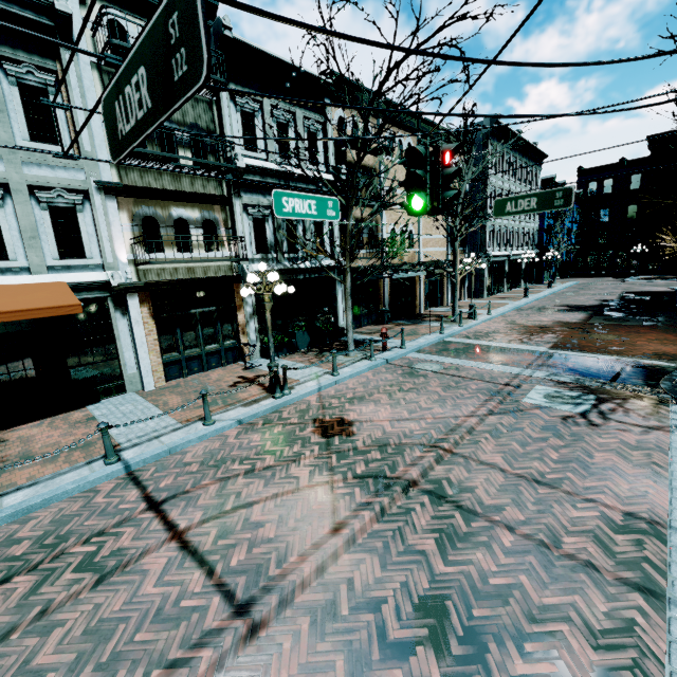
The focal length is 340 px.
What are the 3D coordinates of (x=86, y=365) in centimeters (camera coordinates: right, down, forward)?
(-730, 78, 979)

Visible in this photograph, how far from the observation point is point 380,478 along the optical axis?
5.84 metres

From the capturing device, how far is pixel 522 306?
77.6ft

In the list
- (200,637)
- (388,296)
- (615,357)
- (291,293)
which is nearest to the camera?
(200,637)

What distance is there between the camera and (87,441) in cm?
764

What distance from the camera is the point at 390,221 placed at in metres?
19.7

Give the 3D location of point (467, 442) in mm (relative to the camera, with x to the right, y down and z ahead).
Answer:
(2581, 2092, 6797)

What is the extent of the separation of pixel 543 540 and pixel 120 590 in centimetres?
530

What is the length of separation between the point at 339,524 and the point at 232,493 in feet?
6.51

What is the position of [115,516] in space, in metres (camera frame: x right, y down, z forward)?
(-3.50, 2.81, 5.33)

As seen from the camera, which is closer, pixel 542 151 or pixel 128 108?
pixel 128 108

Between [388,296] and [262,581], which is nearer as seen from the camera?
[262,581]

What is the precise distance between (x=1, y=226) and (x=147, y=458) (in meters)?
7.03

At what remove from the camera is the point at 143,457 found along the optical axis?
22.1ft

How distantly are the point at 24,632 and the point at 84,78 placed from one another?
12079 mm

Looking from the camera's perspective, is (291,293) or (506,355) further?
(291,293)

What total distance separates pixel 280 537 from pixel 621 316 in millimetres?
21139

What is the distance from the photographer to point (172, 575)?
13.8ft

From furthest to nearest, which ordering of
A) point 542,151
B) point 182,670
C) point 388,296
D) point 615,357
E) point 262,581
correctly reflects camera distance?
point 542,151 → point 388,296 → point 615,357 → point 262,581 → point 182,670

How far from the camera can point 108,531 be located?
16.5 ft

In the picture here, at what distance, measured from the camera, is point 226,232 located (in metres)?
12.6

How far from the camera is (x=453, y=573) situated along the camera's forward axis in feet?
13.1

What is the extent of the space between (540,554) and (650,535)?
5.02ft
